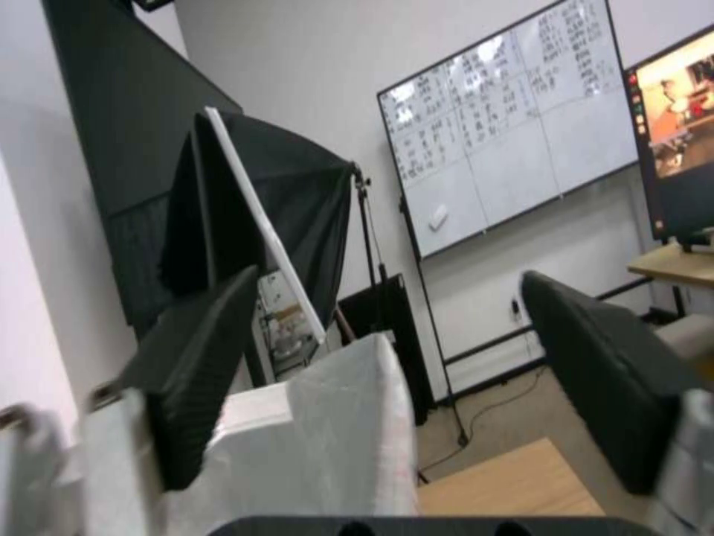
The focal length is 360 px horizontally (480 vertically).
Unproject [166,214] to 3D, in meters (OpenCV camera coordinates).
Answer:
(-0.488, -0.104, 0.913)

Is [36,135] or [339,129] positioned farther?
[339,129]

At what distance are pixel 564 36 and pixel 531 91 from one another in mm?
305

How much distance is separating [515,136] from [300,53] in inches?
61.84

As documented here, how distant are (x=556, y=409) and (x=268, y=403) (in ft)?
7.486

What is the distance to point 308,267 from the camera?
1.209 meters

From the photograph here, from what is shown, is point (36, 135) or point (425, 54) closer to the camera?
point (36, 135)

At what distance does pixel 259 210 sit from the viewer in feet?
3.787

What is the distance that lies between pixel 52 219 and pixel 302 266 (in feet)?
2.114

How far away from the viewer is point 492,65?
227.3cm

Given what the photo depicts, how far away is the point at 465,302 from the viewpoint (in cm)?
274.7

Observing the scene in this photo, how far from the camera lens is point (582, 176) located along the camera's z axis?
89.87 inches

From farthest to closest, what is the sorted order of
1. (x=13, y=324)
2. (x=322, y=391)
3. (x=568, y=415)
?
(x=568, y=415), (x=13, y=324), (x=322, y=391)

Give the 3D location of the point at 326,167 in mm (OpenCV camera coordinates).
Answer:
(-118, -270, 1286)

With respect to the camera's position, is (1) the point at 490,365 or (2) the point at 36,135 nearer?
(2) the point at 36,135

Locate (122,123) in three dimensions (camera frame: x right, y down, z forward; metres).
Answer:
(-0.511, -0.236, 0.772)

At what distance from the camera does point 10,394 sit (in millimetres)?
722

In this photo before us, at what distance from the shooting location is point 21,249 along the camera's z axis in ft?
2.322

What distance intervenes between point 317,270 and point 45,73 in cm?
79.0

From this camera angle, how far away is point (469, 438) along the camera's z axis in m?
2.285

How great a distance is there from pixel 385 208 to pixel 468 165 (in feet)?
2.091

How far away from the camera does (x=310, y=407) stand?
355 mm

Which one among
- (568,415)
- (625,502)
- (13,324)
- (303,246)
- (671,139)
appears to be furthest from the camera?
(568,415)
